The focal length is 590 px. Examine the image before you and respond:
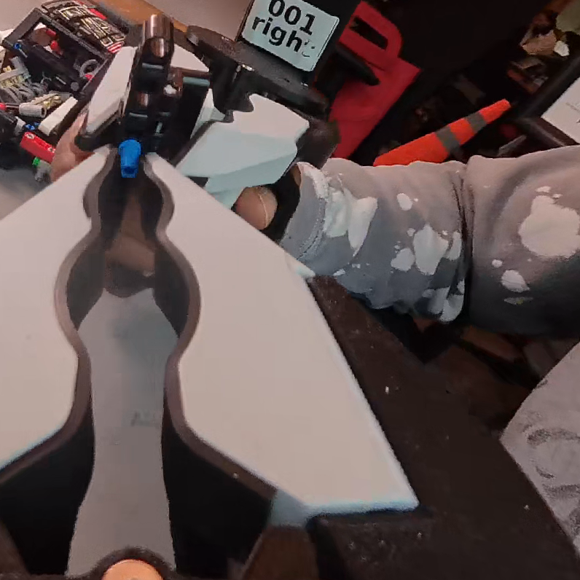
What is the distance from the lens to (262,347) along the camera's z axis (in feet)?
0.28

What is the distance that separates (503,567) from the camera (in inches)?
2.74

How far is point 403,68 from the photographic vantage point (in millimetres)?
1263

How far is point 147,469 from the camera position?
0.26 metres

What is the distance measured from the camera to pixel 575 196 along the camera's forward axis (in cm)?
42.6

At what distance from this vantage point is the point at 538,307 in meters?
0.45

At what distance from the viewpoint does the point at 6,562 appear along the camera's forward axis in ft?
0.18

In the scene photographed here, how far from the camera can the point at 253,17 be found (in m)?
0.27

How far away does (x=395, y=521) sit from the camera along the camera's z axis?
70 mm
